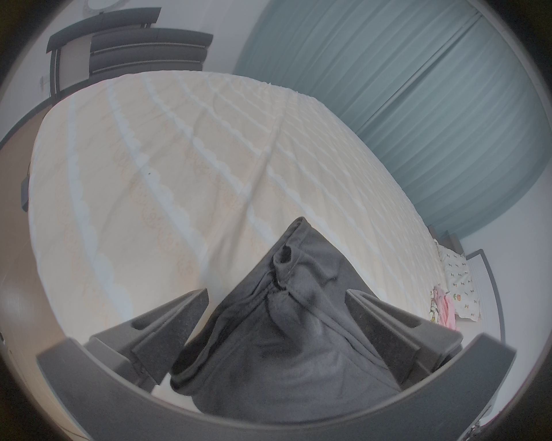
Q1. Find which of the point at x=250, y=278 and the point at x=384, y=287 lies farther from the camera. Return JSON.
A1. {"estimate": "point at x=384, y=287"}

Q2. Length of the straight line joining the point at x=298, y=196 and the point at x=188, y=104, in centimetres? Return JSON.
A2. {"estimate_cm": 26.3}

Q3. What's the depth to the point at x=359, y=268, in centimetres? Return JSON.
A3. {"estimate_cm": 21.0}

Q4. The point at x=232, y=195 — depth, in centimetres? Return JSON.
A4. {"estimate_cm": 15.9}

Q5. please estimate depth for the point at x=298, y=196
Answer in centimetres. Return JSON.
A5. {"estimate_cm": 21.6}

